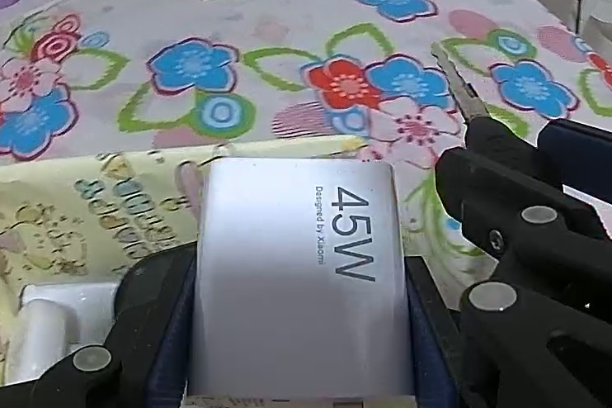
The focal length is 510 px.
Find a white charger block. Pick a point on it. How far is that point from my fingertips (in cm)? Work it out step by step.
Where the fingertips would meet: pixel (293, 264), depth ~ 13.1 cm
White charger block: pixel (300, 306), depth ~ 9.8 cm
Ahead = object depth - fingertip depth = 9.8 - 13.1 = -3.3 cm
Right of the fingertips ~ 0.2 cm
Down from the fingertips ~ 0.0 cm
Total distance = sqrt(ahead**2 + right**2 + down**2) = sqrt((-3.3)**2 + 0.2**2 + 0.0**2) = 3.3 cm
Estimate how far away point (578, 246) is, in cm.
7.3
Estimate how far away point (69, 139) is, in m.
0.34
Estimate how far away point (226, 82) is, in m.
0.39
